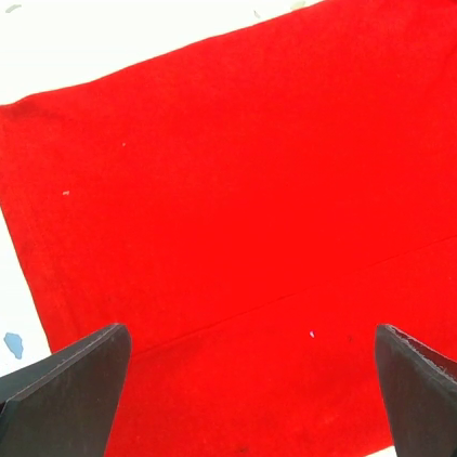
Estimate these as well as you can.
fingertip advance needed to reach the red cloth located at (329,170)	6.8 inches
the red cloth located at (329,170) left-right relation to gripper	right
